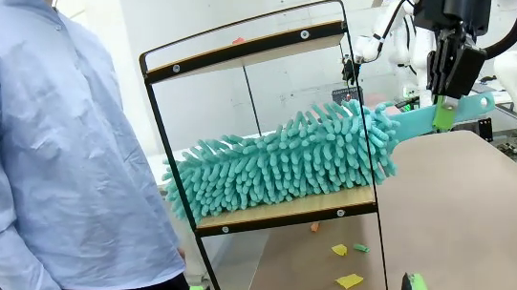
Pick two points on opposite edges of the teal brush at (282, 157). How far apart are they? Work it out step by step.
Real size: about 30.7 cm
Opposite edges: (182, 178), (434, 126)
Size in the image = sqrt((434 - 182)^2 + (178 - 126)^2) = 257 px
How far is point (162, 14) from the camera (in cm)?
220.8
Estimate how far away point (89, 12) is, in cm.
172.4
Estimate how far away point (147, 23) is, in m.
2.00
